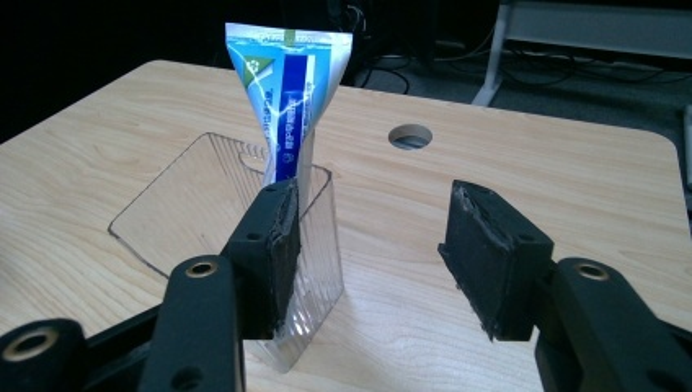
| depth at pixel (619, 222) | 11.4 in |
| depth at pixel (449, 294) | 10.4 in |
| depth at pixel (655, 209) | 11.6 in |
